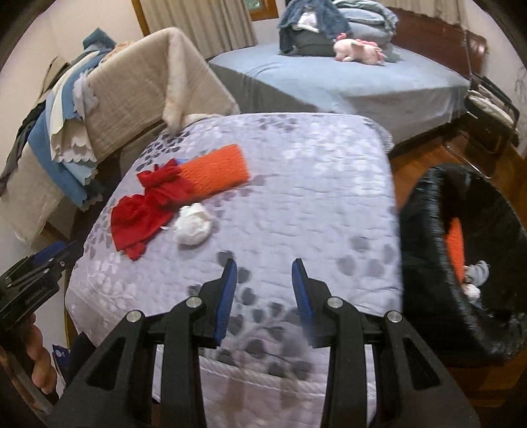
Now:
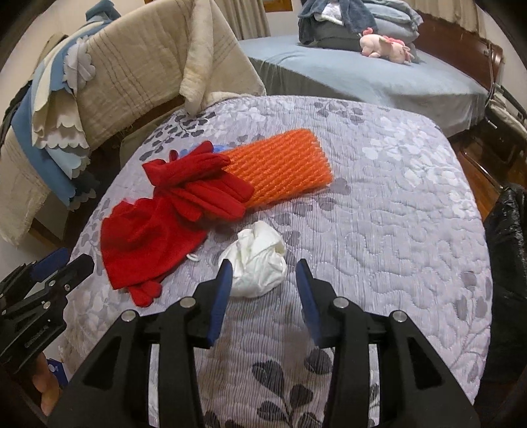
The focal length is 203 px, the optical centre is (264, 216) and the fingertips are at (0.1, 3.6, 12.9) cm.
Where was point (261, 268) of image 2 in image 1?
[188, 224]
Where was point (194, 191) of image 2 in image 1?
[165, 188]
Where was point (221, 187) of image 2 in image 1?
[178, 185]
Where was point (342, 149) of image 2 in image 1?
[268, 154]
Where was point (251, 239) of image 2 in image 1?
[187, 211]
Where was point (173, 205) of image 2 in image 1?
[154, 197]
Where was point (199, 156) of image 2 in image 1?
[168, 168]
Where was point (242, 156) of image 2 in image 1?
[192, 166]
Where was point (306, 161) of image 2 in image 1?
[231, 165]
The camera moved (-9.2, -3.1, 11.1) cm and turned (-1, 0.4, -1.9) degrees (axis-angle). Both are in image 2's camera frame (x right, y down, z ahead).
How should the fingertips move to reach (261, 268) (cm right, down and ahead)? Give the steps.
Same point in image 1: (188, 224)
Lens distortion: too large to triangulate
Depth ≈ 12.8 cm
Right of the camera = (x - centre x) * depth / focal length = (261 - 264) * 12.8 / 203 = -0.2 cm
Down from the camera = (y - centre y) * depth / focal length = (268 - 216) * 12.8 / 203 = 3.3 cm
Offset = (right, down, depth) - fingertips = (-0.2, 3.3, 12.8) - (0.1, 3.6, 12.9) = (-0.3, -0.3, -0.1) cm
If I closed now, would that point be between the fingertips? yes
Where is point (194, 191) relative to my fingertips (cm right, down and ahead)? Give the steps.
Same point in image 1: (165, 188)
Lens distortion: too large to triangulate
Depth ≈ 16.4 cm
Right of the camera ≈ -5.9 cm
Down from the camera ≈ -2.1 cm
Offset = (right, down, depth) - fingertips = (-5.9, -2.1, 16.4) - (0.1, 3.6, 12.9) = (-6.0, -5.7, 3.5) cm
If I closed now, would that point be between the fingertips? no
